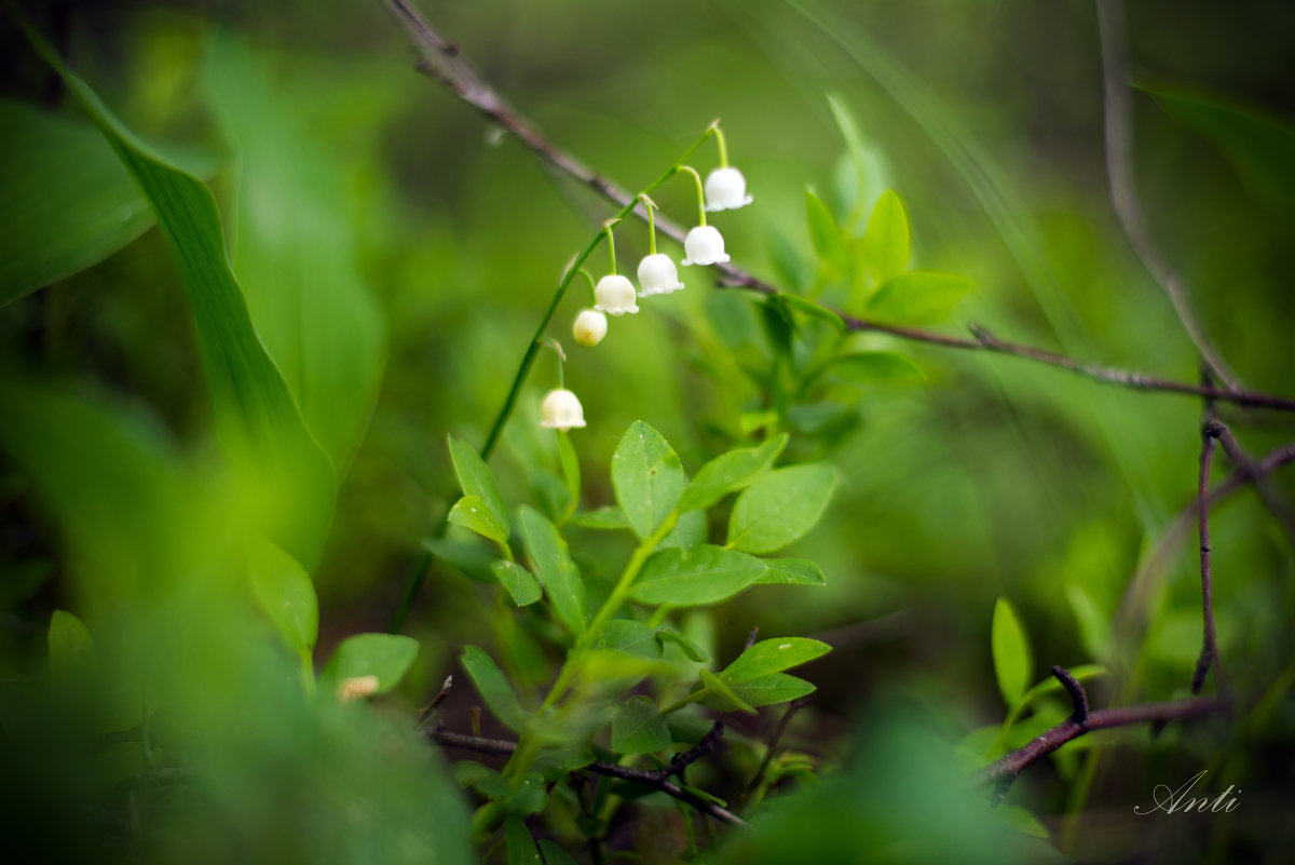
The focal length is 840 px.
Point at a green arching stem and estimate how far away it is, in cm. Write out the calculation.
Pixel: (522, 378)
Edges: (390, 631), (708, 130)
Size in pixels = √((708 - 390)² + (631 - 130)²) = 593 px
True size ≈ 13.0 cm
Depth = focal length × true size / size in pixels = 840 × 13.0 / 593 = 18.4 cm
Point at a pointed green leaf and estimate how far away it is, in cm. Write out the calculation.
Pixel: (694, 577)
Edges: (629, 590), (763, 566)
Size in pixels = √((763 - 629)² + (590 - 566)²) = 136 px
True size ≈ 2.2 cm
Depth = focal length × true size / size in pixels = 840 × 2.2 / 136 = 13.6 cm
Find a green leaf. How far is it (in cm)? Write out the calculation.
Pixel: (227, 343)
Edges: (25, 25), (316, 557)
Size in pixels = √((316 - 25)² + (557 - 25)²) = 606 px
True size ≈ 11.8 cm
Depth = focal length × true size / size in pixels = 840 × 11.8 / 606 = 16.4 cm
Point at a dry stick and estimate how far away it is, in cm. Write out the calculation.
Pixel: (596, 768)
Edges: (427, 732), (744, 820)
Size in pixels = √((744 - 427)² + (820 - 732)²) = 329 px
True size ≈ 5.6 cm
Depth = focal length × true size / size in pixels = 840 × 5.6 / 329 = 14.3 cm
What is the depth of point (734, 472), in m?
0.143
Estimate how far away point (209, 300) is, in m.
0.161
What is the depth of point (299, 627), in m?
0.132
